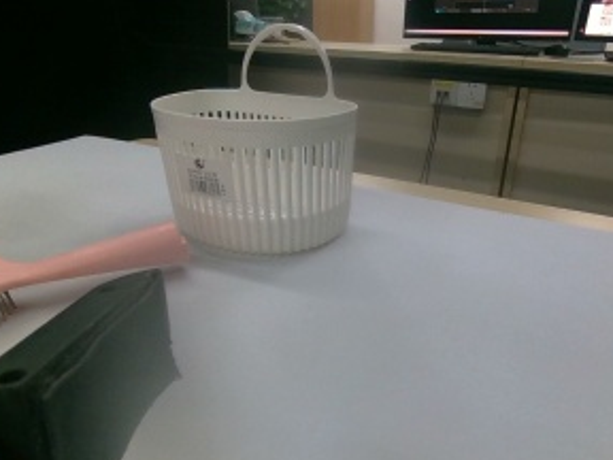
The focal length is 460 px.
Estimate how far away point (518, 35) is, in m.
1.626
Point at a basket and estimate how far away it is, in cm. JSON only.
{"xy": [256, 145], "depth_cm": 30.3}
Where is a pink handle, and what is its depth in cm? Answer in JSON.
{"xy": [152, 248], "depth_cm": 29.7}
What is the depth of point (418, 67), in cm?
145.3
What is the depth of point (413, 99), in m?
1.507
